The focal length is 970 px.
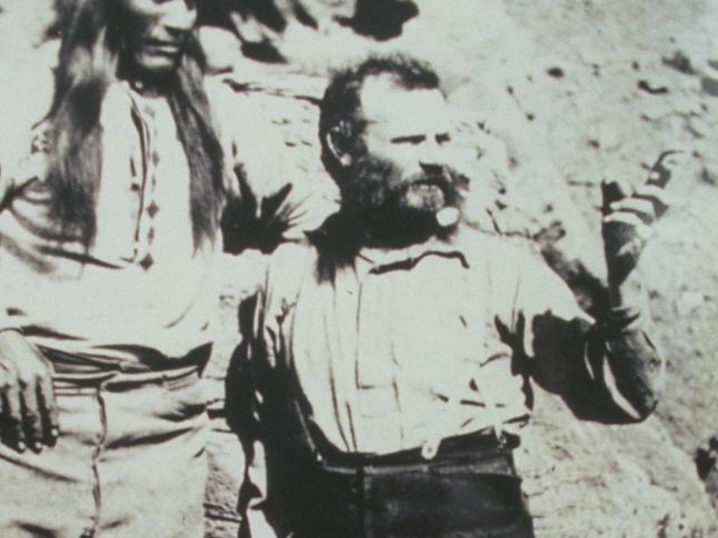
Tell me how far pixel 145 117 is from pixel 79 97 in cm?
15

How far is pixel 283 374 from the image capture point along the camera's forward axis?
210cm

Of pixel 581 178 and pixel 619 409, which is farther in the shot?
pixel 581 178

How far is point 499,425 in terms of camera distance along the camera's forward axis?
81.1 inches

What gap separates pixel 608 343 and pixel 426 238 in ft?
1.54

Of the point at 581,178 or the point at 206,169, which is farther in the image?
the point at 581,178

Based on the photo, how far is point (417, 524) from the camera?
1978 mm

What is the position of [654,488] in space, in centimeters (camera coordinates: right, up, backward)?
(72, -53, -235)

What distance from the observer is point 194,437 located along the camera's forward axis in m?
2.14

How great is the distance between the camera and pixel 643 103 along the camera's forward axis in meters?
2.72

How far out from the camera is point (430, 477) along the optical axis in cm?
200

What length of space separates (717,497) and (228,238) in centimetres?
138

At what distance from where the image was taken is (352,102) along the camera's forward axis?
2.19 metres

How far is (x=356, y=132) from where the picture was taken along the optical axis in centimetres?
218

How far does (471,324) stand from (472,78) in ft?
2.63

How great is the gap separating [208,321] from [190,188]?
1.01 ft

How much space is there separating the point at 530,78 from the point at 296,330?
1.08 m

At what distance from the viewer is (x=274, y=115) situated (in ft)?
8.10

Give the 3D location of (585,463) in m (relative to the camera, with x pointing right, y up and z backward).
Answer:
(0.55, -0.47, -2.34)

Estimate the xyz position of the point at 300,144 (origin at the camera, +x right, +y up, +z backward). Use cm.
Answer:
(-15, 32, -245)
